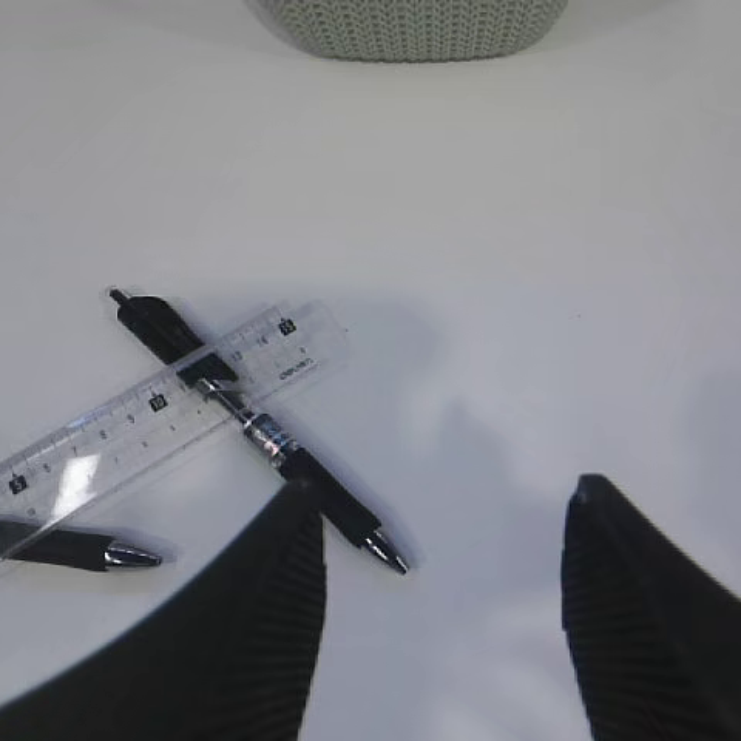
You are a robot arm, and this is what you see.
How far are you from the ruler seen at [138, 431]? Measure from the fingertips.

16.8 centimetres.

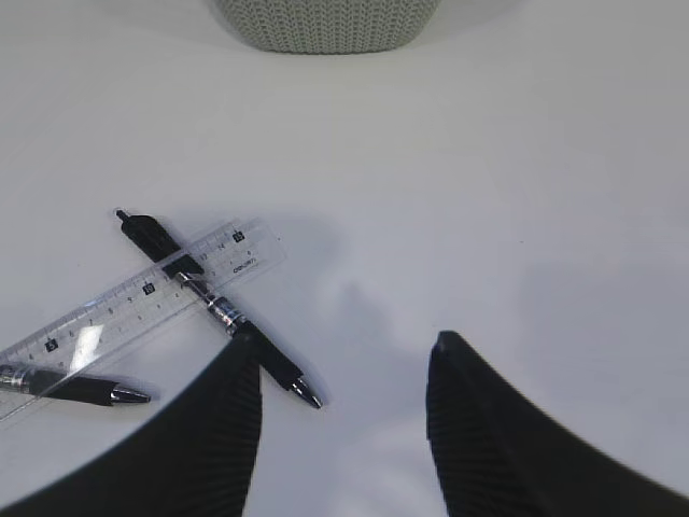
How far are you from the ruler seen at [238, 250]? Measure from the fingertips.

15.9 centimetres.

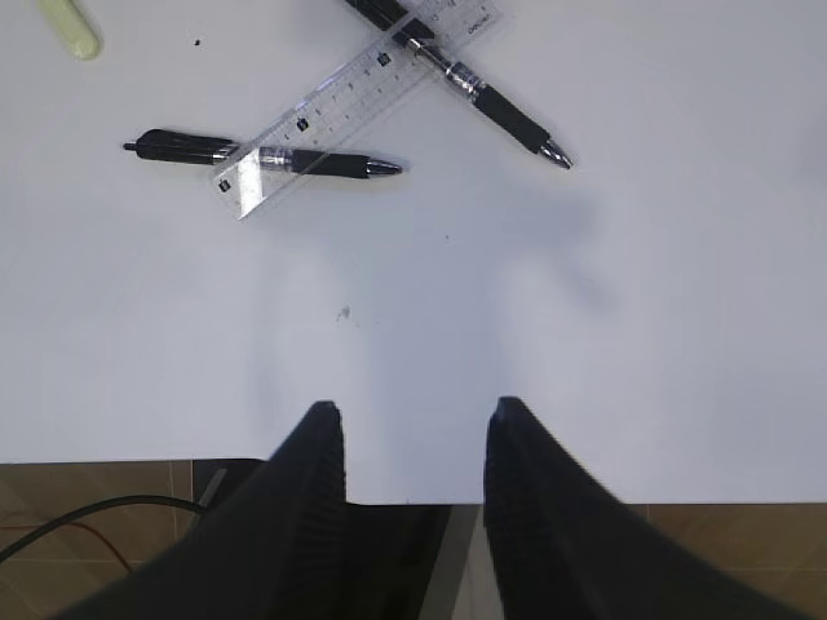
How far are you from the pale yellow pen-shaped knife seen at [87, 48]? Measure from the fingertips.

31.3 centimetres.

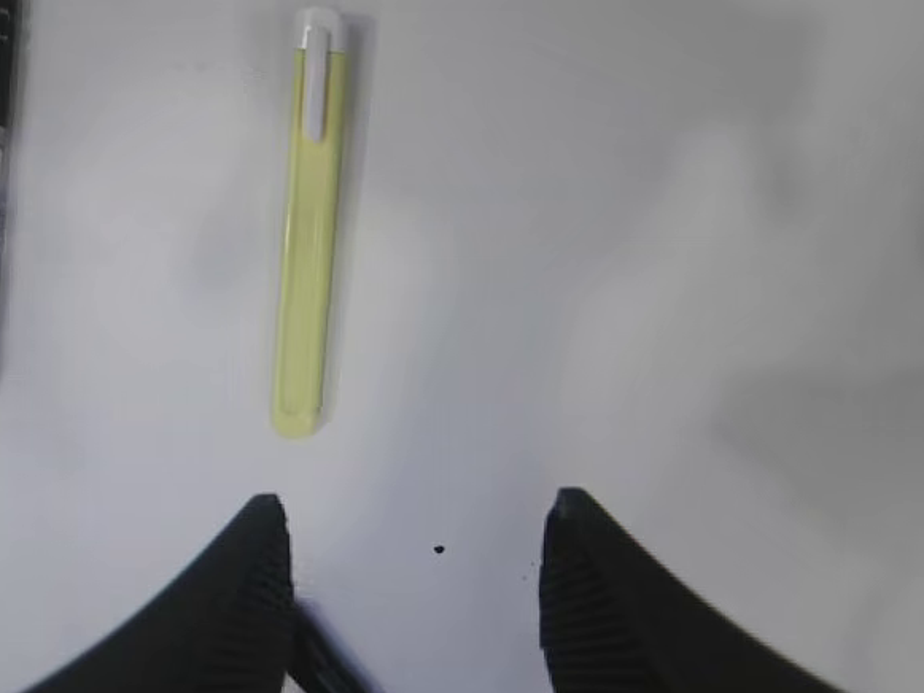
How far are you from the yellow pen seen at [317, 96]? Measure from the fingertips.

15.4 centimetres.

